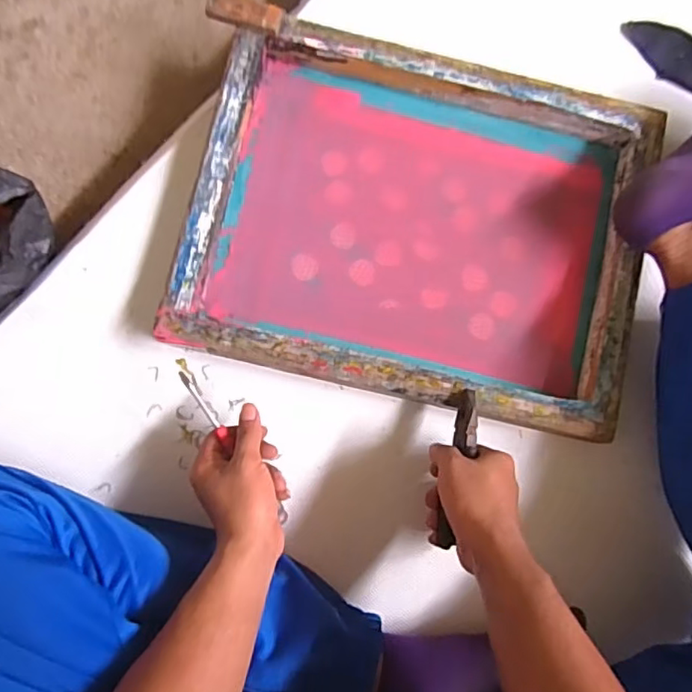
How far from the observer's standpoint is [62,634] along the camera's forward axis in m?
0.42

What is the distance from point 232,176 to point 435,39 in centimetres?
28.4

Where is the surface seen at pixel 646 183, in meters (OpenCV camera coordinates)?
(0.285, -0.151, 0.586)

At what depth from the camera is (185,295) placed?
0.58m

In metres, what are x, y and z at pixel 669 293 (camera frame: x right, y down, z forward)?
(0.308, -0.047, 0.580)

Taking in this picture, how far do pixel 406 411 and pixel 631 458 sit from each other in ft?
0.75

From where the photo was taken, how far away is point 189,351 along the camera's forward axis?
0.61m

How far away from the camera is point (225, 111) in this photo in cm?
61.9

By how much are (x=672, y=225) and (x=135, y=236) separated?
528 millimetres

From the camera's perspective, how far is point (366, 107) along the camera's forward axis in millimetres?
668

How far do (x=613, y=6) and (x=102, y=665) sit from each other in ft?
2.71

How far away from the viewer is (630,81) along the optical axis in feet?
2.24

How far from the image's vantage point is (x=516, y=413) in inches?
22.82

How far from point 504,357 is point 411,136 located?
10.22 inches

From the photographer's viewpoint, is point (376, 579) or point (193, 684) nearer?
point (193, 684)

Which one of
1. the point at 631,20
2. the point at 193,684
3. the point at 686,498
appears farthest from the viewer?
the point at 631,20

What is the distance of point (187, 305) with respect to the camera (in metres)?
0.58

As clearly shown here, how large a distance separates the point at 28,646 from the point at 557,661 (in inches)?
14.53

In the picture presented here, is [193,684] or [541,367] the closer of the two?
[193,684]

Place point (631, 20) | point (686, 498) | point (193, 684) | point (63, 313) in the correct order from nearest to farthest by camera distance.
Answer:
point (193, 684), point (686, 498), point (63, 313), point (631, 20)

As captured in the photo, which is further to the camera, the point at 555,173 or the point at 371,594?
the point at 555,173

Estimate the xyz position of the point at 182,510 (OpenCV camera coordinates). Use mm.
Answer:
(-163, 166, 581)

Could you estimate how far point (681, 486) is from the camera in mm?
545
